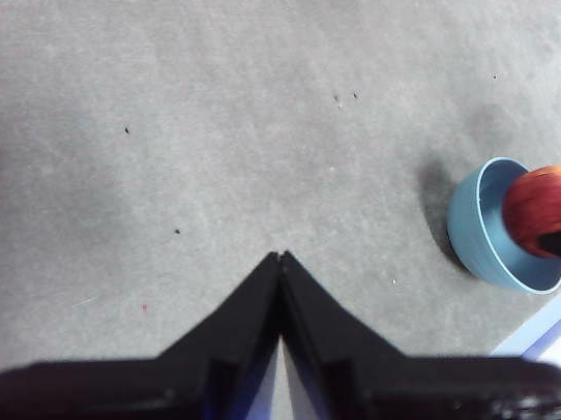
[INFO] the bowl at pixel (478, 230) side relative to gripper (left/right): Right.
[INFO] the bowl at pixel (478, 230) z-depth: 37.8 cm.
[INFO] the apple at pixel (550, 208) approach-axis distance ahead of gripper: 23.4 cm.
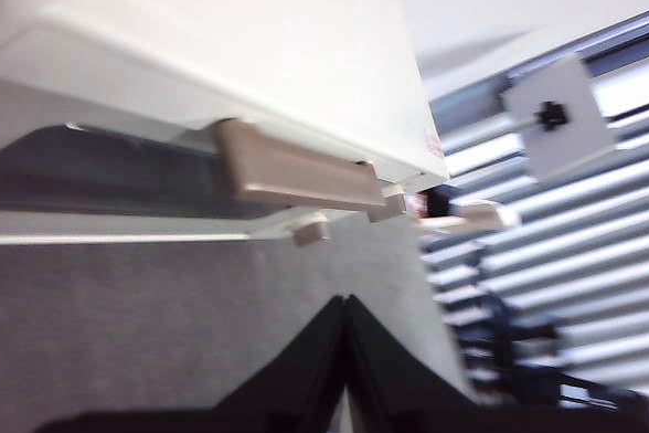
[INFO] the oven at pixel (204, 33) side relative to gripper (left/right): Left.
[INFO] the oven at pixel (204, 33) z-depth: 14.6 cm.
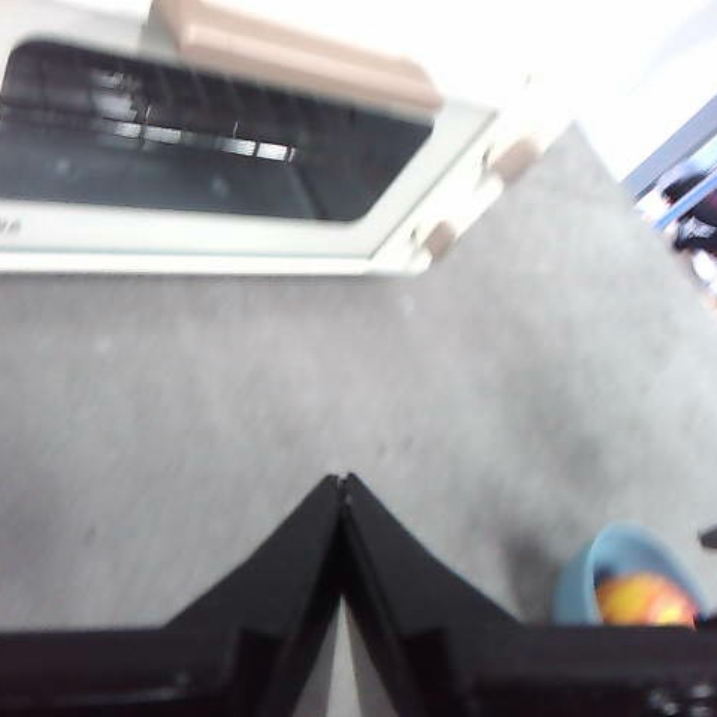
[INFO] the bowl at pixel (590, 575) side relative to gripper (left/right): Right.
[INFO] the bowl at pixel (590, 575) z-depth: 40.7 cm.
